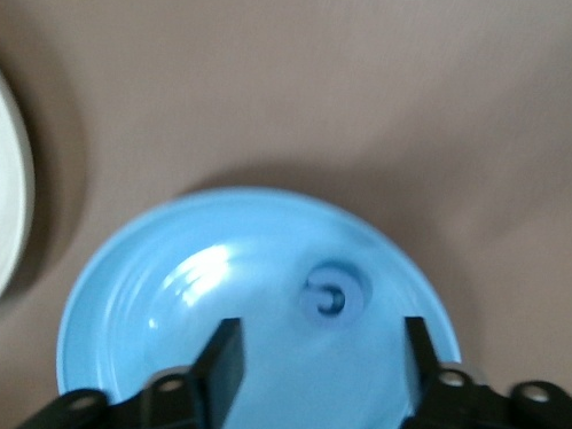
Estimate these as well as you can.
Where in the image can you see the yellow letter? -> can't see any yellow letter
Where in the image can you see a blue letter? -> 327,298
